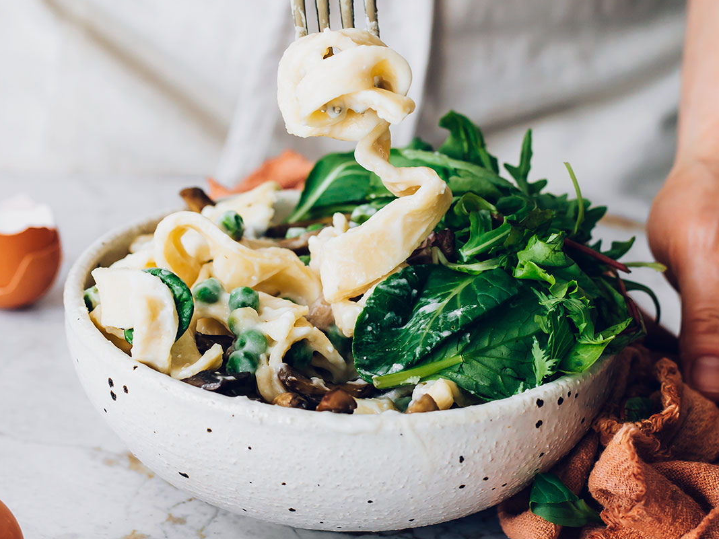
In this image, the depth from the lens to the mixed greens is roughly 0.515 m.
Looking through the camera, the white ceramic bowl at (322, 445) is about 0.474 m away.
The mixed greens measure 0.114 m across.
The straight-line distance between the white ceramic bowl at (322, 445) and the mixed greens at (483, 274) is 0.080 m.
